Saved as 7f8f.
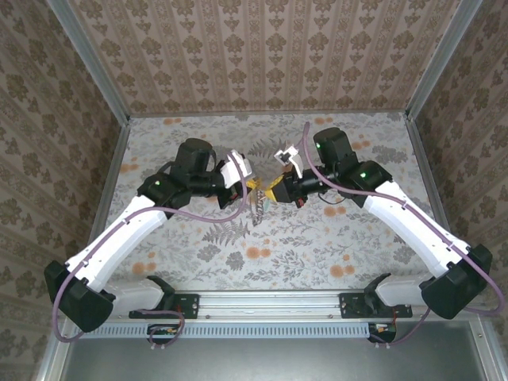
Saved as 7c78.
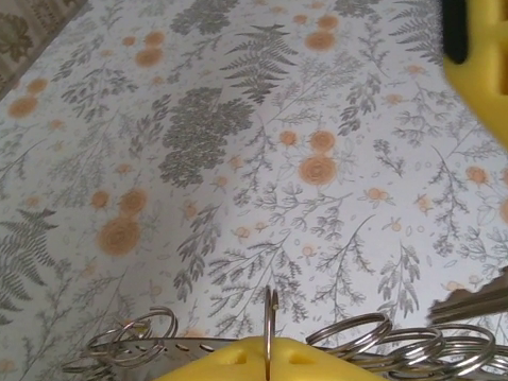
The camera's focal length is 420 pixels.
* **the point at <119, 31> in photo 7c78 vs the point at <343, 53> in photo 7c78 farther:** The point at <119, 31> in photo 7c78
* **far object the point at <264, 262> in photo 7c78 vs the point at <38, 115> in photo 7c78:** The point at <38, 115> in photo 7c78
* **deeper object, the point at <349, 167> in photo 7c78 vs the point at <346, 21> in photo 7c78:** The point at <346, 21> in photo 7c78
